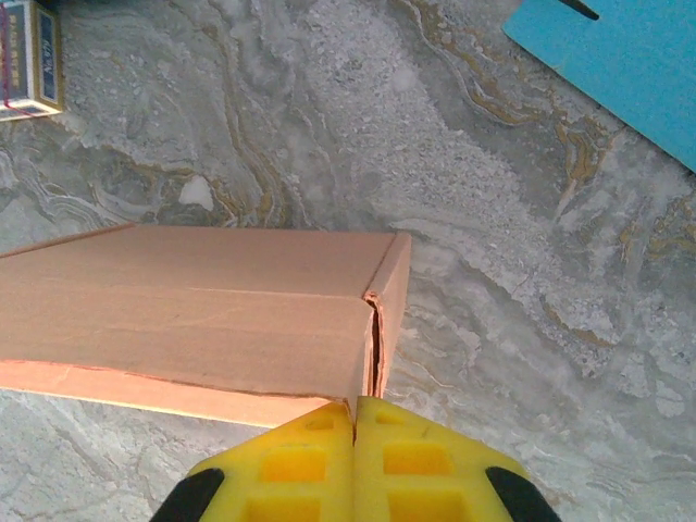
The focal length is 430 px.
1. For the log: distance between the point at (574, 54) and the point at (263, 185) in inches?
6.4 in
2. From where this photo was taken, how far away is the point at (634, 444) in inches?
7.7 in
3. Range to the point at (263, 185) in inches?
9.0 in
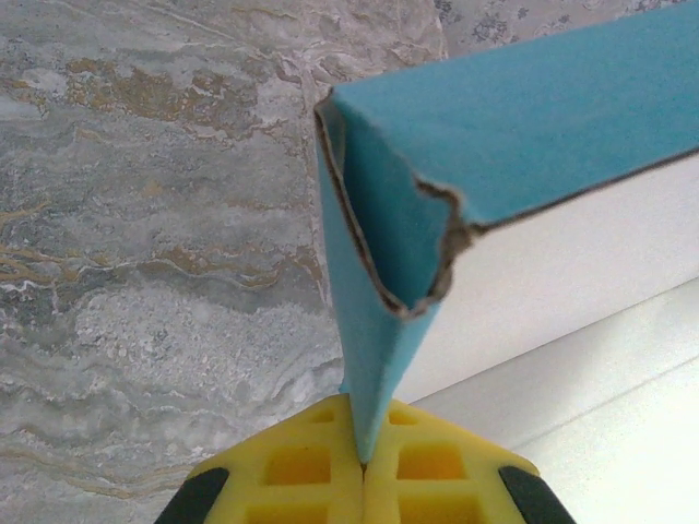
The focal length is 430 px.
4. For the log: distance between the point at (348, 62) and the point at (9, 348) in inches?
13.1 in
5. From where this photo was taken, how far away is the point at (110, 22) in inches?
8.9 in
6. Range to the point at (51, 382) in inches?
7.4 in
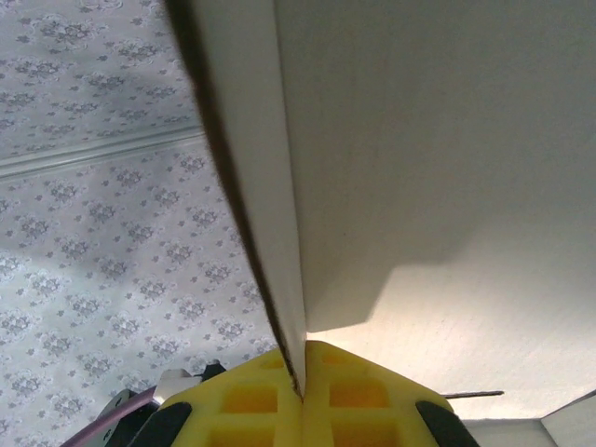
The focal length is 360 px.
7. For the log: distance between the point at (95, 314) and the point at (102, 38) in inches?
19.8 in
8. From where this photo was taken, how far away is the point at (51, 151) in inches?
27.7 in
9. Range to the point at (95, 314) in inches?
27.6 in
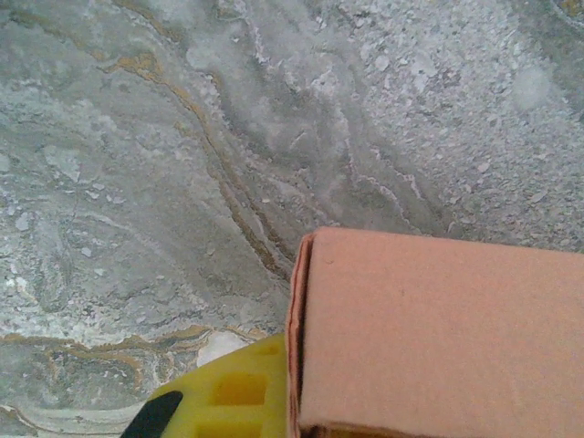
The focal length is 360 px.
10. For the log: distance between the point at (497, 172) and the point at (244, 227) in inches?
3.2 in
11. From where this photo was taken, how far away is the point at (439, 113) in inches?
4.2 in
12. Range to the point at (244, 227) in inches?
4.2 in
